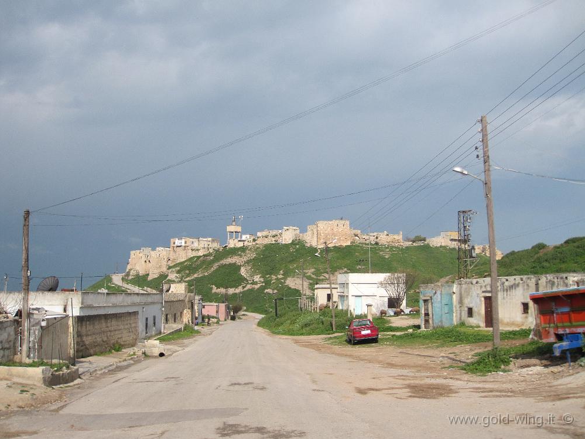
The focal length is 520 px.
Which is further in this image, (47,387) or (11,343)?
(11,343)

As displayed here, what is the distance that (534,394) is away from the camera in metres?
10.5

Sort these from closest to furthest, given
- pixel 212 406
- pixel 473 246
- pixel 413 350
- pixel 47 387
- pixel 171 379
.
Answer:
pixel 212 406 < pixel 47 387 < pixel 171 379 < pixel 413 350 < pixel 473 246

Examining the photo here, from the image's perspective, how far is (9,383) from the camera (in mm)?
12535

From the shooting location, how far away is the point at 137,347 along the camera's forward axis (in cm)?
3181

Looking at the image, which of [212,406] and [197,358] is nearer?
[212,406]

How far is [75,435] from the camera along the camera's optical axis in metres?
8.31

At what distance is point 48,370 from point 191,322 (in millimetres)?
52780

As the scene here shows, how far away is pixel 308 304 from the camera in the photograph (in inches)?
2975

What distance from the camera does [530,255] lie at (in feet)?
164

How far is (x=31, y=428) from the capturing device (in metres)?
9.11

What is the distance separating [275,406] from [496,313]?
9.30 m

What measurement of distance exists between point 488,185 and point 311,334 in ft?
98.2

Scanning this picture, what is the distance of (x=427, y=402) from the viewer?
10.3 meters

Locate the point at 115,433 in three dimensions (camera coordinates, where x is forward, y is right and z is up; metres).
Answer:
(8.29, -2.80, -3.38)

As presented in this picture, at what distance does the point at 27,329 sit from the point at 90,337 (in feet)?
19.3

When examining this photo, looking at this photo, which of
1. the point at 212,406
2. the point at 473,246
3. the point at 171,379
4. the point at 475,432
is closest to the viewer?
the point at 475,432

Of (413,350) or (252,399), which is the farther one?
(413,350)

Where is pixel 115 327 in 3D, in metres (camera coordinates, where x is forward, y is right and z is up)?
(28.71, -9.67, -5.90)

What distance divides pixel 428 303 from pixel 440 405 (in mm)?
26215

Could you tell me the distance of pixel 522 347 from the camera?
16738 millimetres

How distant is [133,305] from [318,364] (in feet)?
75.3

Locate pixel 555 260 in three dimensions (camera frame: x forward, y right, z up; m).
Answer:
(42.04, 21.05, -3.29)
